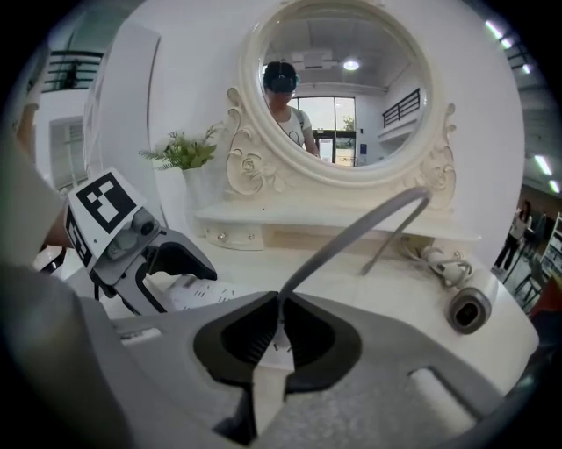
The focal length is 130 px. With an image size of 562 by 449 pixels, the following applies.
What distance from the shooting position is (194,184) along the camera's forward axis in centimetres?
33.3

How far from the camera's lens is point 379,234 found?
31.7 centimetres

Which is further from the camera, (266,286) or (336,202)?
(336,202)

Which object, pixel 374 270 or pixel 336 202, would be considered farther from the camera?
pixel 336 202

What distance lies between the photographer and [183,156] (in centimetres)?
28.1

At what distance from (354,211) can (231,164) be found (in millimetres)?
344

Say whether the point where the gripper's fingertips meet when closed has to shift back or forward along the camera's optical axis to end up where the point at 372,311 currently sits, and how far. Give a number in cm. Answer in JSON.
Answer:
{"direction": "forward", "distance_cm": 4.6}

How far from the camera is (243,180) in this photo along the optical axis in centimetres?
35.1

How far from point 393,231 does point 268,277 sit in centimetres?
25.0

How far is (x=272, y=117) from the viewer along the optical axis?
26.9 centimetres

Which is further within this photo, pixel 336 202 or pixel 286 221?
pixel 336 202

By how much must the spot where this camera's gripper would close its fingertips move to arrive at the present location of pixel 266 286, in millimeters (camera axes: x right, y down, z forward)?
(-21, 51, 104)

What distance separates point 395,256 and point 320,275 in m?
0.20

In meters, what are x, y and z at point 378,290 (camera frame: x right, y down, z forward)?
(0.162, 0.113, 0.185)

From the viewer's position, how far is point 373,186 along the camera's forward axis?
0.912 ft

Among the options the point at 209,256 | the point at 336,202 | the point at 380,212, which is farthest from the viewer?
the point at 336,202

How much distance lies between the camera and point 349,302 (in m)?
0.17

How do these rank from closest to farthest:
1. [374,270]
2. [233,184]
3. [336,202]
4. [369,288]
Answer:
[369,288] → [374,270] → [336,202] → [233,184]

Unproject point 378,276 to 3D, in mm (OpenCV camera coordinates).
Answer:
(183, 99, 212)

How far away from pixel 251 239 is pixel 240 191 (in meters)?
0.16

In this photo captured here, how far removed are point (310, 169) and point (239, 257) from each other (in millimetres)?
262

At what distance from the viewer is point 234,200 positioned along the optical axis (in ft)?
1.26

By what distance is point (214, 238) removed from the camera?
0.31m

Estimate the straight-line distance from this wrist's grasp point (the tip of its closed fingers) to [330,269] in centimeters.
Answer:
17.2

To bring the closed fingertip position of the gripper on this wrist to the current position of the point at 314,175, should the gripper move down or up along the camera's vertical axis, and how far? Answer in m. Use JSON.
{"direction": "up", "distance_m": 0.171}

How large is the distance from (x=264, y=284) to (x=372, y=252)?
258 millimetres

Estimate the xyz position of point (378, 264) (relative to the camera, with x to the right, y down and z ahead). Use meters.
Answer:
(0.202, 0.085, 0.242)
